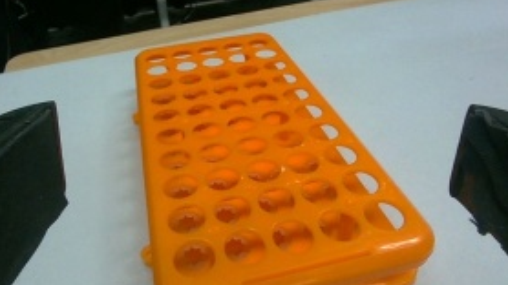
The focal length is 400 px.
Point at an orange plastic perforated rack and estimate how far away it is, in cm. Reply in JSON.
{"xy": [291, 234], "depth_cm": 18.5}
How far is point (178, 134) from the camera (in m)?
0.255
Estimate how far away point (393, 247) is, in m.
0.172
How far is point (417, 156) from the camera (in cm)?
28.7
